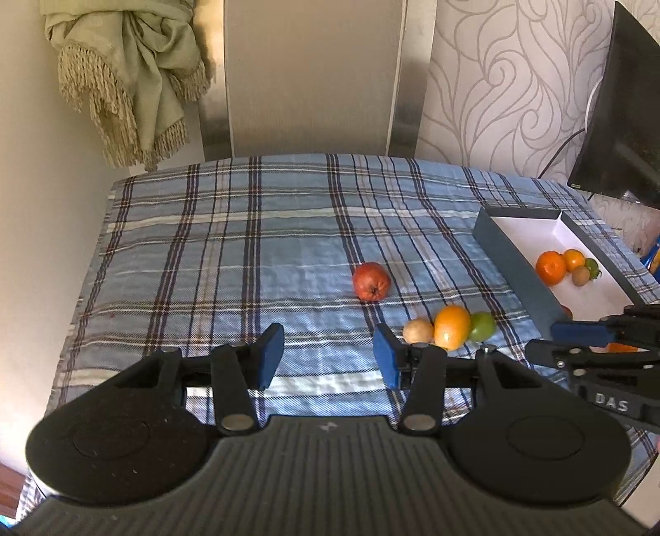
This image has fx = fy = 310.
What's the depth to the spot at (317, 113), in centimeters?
49.0 cm
